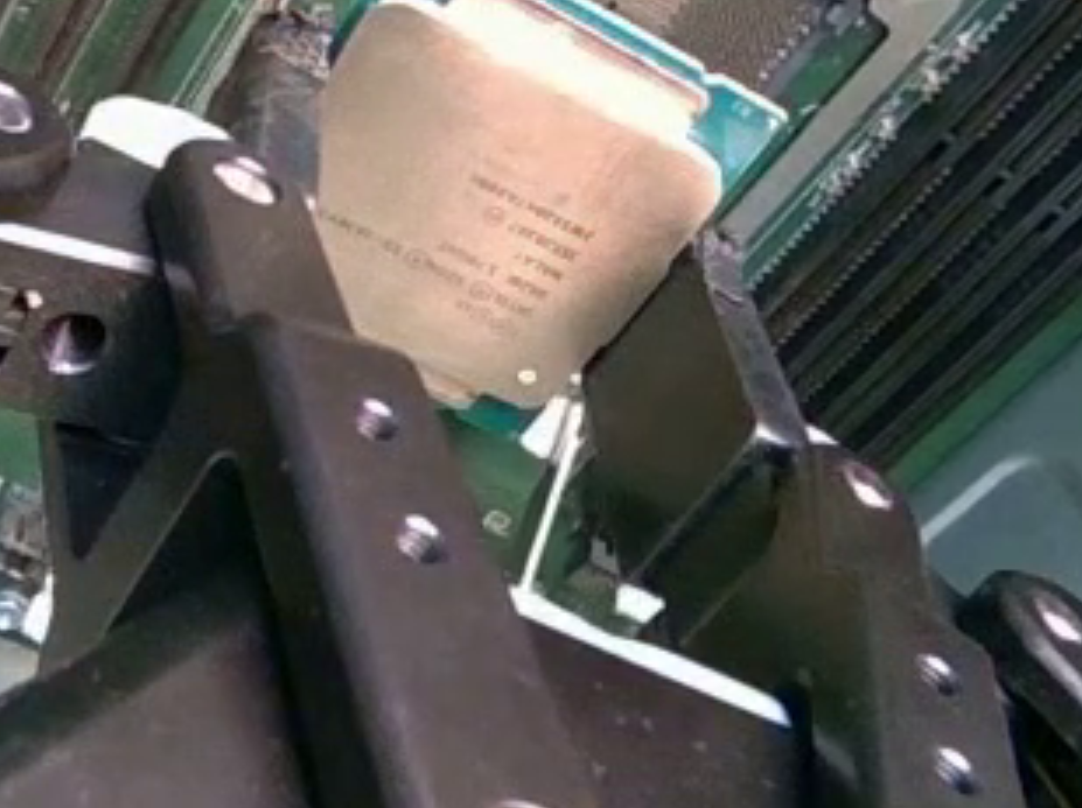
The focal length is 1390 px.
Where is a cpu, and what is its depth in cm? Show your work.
Position in the image: (519, 190)
Edges: (325, 92), (658, 278)
Size in pixels = √((658 − 325)² + (278 − 92)²) = 381 px
Real size ≈ 4.1 cm
Depth = focal length × real size / size in pixels = 1390 × 4.1 / 381 = 15.0 cm
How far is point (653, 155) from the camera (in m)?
0.141
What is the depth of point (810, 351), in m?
0.204
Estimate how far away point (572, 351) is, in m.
0.155
